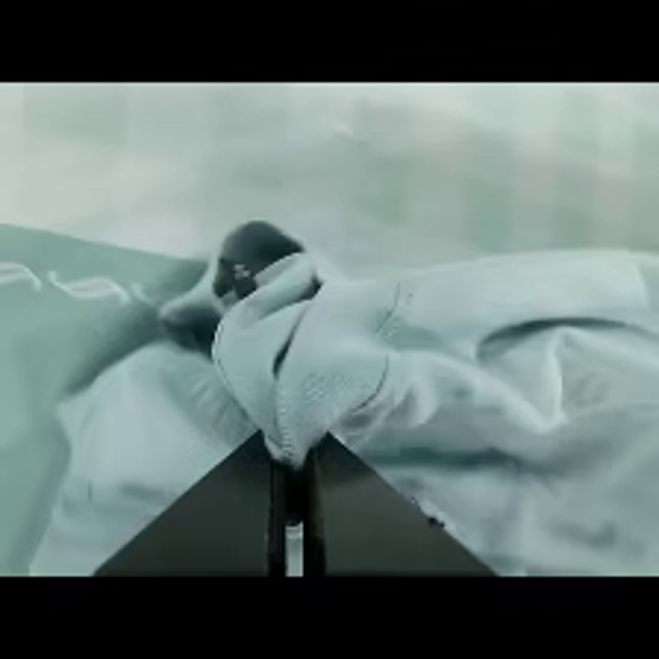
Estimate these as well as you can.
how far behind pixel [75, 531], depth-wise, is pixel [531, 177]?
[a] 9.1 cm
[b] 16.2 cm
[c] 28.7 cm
b
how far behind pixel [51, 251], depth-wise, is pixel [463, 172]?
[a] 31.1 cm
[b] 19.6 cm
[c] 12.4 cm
c
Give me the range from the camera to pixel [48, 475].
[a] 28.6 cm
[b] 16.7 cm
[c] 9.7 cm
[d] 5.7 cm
a
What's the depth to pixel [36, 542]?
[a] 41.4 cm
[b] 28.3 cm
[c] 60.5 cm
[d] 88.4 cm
b
